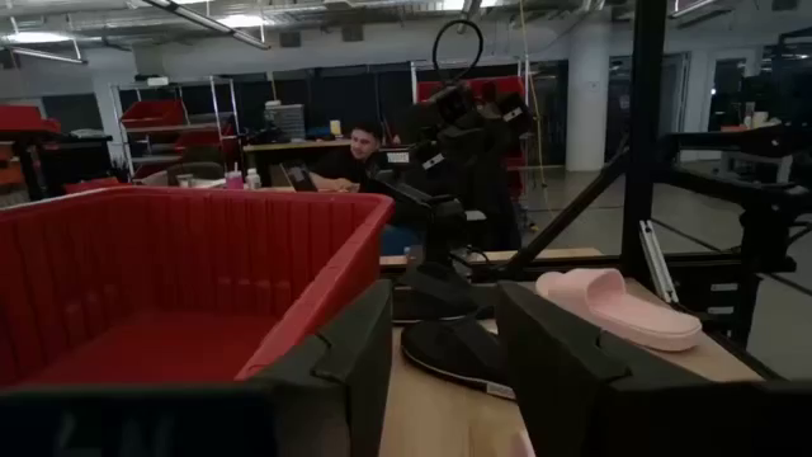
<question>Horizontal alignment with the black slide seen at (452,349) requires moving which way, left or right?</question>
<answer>right</answer>
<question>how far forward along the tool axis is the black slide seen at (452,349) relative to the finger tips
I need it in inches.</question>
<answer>approximately 13.8 in</answer>
